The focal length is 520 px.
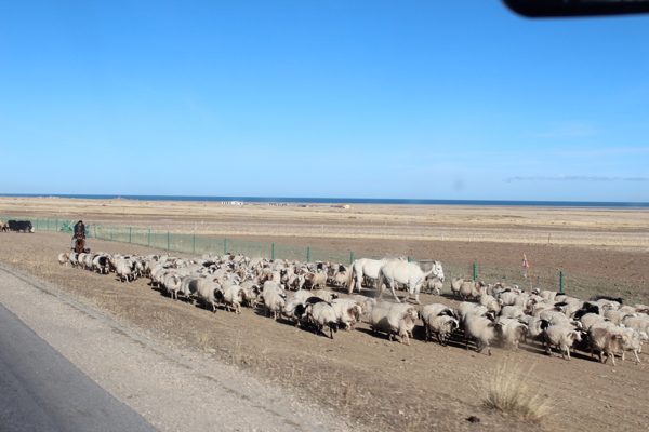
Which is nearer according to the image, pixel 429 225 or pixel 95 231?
pixel 95 231

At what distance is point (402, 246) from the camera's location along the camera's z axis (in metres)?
42.8

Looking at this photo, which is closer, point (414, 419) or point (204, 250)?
point (414, 419)

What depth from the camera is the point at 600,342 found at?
12.3 metres

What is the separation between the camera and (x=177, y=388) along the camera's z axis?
308 inches

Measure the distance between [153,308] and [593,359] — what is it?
11.8 metres

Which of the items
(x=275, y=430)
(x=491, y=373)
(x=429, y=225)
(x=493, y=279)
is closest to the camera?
(x=275, y=430)

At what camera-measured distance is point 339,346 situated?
12.6 meters

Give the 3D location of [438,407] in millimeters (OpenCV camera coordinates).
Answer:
(1707, 2872, 7750)

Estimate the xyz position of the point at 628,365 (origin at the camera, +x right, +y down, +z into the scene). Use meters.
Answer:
(7.35, 3.62, 12.52)

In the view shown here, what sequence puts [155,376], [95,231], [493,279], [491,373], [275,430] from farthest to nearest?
[95,231]
[493,279]
[491,373]
[155,376]
[275,430]

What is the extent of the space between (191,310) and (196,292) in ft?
3.72

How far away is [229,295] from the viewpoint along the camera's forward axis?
16.1 meters

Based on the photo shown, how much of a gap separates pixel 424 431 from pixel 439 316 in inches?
265

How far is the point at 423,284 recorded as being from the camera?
2311cm

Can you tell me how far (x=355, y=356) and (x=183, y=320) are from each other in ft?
16.1

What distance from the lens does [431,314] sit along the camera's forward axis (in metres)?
13.6

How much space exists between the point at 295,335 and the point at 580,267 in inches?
928

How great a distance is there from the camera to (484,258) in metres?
34.7

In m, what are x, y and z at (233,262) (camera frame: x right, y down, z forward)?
(-4.34, 2.23, 24.59)

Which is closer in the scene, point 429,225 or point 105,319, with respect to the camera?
point 105,319

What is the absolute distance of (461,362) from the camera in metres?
11.9

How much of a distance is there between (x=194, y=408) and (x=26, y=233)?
47269 mm
